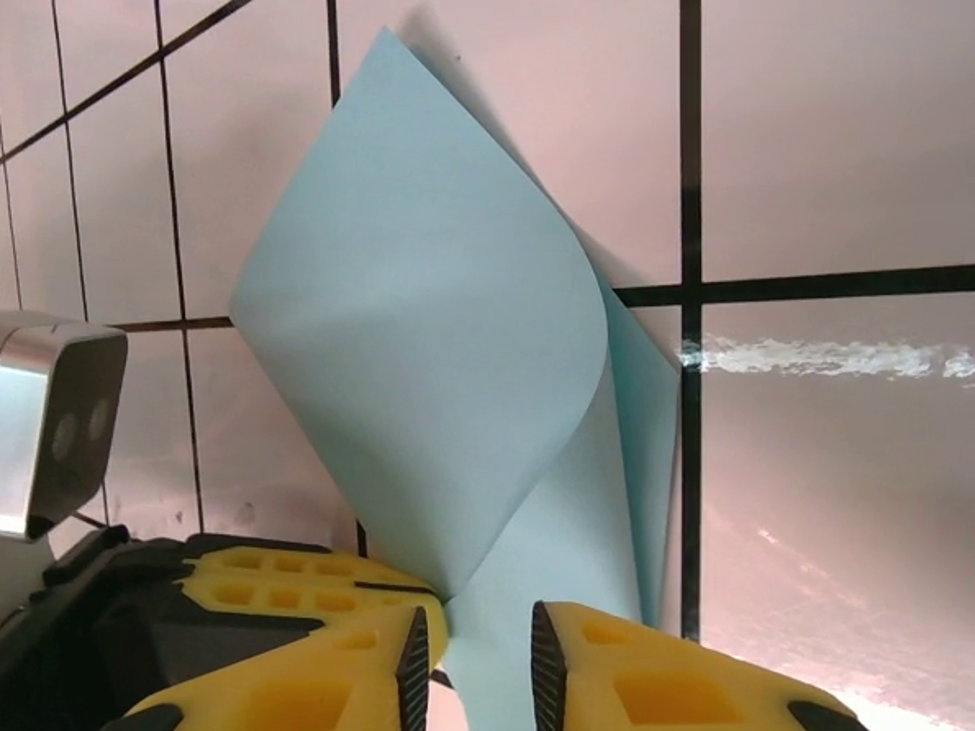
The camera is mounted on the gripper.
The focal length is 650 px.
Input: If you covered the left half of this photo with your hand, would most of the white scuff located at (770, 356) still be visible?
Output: Yes.
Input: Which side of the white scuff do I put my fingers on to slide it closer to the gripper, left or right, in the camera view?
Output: Right.
